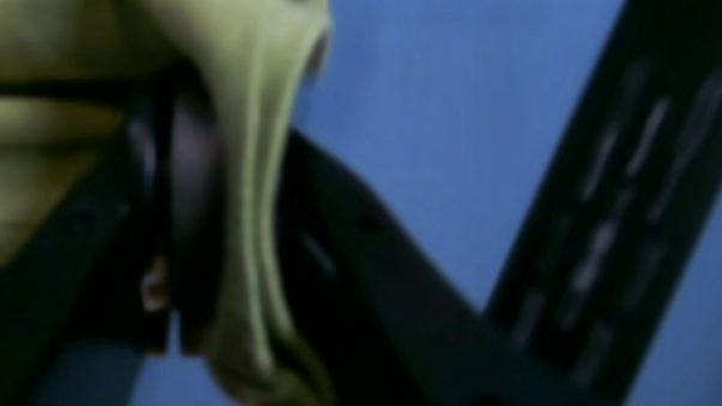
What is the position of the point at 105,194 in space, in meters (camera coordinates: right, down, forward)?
(-0.034, -0.001, 0.083)

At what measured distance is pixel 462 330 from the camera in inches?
2.73

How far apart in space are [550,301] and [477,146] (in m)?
0.050

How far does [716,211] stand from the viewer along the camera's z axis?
22.2cm

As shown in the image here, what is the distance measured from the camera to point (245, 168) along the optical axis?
0.296 feet

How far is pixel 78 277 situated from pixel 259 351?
29mm

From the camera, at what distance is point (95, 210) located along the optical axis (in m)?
0.080

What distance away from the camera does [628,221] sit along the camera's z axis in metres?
0.217

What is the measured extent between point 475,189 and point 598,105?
44 millimetres

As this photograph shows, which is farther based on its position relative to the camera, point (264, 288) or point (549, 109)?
point (549, 109)

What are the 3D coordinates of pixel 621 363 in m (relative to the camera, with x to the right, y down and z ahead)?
(0.074, 0.046, 0.218)

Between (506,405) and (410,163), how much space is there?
0.495 feet

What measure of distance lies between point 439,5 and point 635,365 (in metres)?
0.121

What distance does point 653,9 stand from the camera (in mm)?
217

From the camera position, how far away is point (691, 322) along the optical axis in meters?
0.222

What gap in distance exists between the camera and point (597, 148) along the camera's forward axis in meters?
0.215

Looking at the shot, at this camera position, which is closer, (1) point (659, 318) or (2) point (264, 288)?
(2) point (264, 288)

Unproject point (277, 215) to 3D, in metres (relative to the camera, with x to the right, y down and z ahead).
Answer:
(-0.012, 0.002, 0.093)

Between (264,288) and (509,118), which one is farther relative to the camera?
(509,118)

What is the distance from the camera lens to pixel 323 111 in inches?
7.99

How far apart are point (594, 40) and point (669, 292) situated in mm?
78
